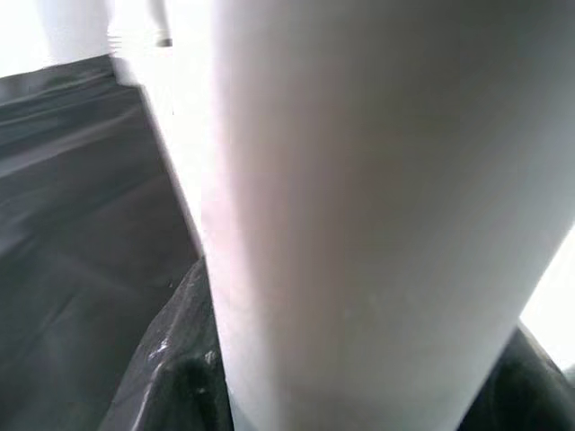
Along the viewing direction, how far away is the point at x=552, y=153 (cm)? Answer: The distance between the lens and the point at x=552, y=153 is 3.6 cm.
Please tell me the depth of the point at x=439, y=294 as seen from the camera. Measure in cm. Answer: From the viewpoint of this photo, the point at x=439, y=294 is 4.2 cm away.
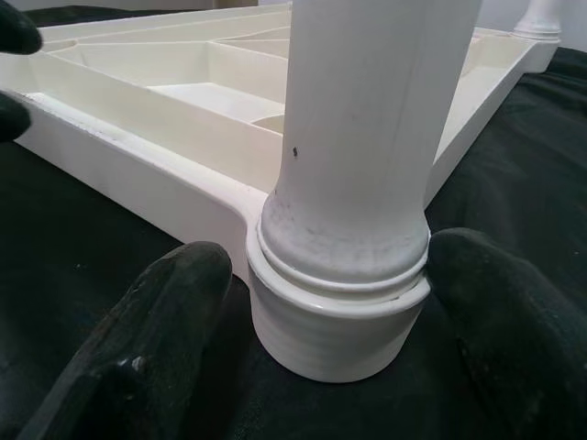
Along the viewing direction, how far away is the point at x=336, y=309 (cm)? Answer: The distance between the lens and the point at x=336, y=309 is 7.9 cm.
Please tell me the depth of the point at x=533, y=215 as seen from the camera. Measure in cm. Answer: From the viewpoint of this photo, the point at x=533, y=215 is 17.4 cm away.
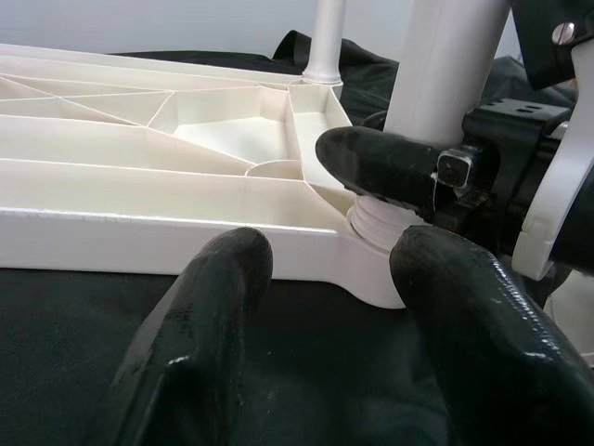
Along the viewing direction, how far away is the point at x=467, y=191 (cm)? Answer: The distance between the lens and the point at x=467, y=191 is 14.3 cm.
Please tell me the depth of the point at x=512, y=311 as seen from the camera. Measure in cm. Answer: From the viewpoint of this photo, the point at x=512, y=311 is 6.0 cm away.
